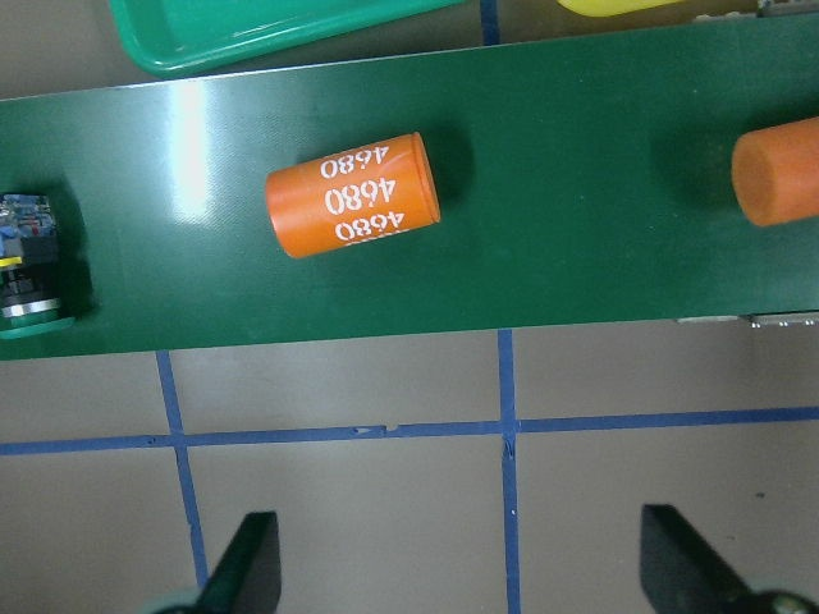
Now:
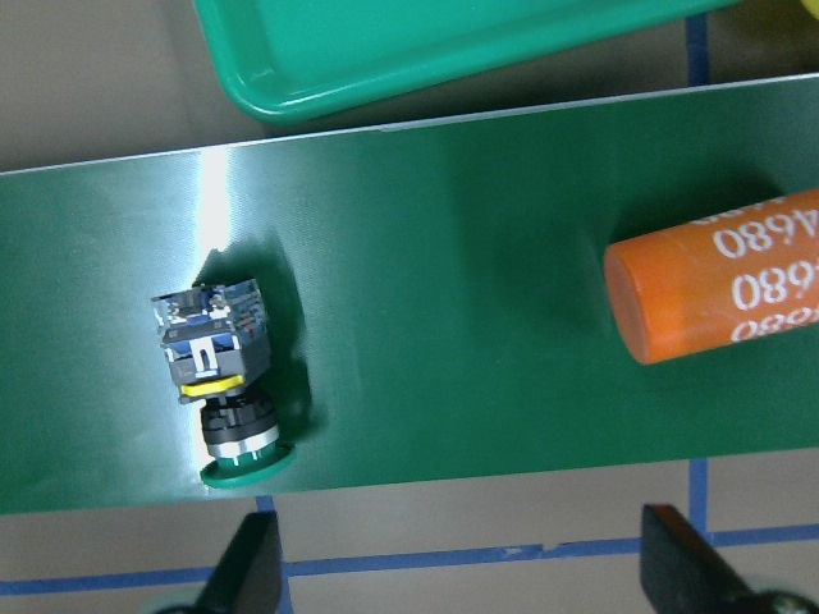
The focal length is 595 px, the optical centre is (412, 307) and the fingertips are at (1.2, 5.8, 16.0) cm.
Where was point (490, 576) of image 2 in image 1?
[346, 451]
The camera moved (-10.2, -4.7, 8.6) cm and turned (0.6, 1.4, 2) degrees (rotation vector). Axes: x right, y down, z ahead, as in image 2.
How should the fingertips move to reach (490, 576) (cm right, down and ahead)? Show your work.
Match in image 1: (346, 451)
Lens distortion: small
With the camera's turn undone = (346, 451) rotated by (-0.6, -1.4, -2) degrees = (336, 461)
Disparity in x = 336 - 490 = -154 px
Pixels from centre = 336 - 412 = -76 px
Depth = (focal length * move right - pixels from centre * move ahead) / disparity = (595 * (-10.2) - (-76) * 8.6) / (-154) = (-6069 - (-653.6)) / (-154) = -5415.4 / (-154) = 35.2 cm
Right of the camera = (x - centre x) * depth / focal length = (490 - 412) * 35.2 / 595 = 4.6 cm
Down from the camera = (y - centre y) * depth / focal length = (576 - 307) * 35.2 / 595 = 15.9 cm
Offset = (right, down, depth) - fingertips = (4.6, 15.9, 35.2) - (1.2, 5.8, 16.0) = (3.4, 10.1, 19.2) cm
Between the fingers? no
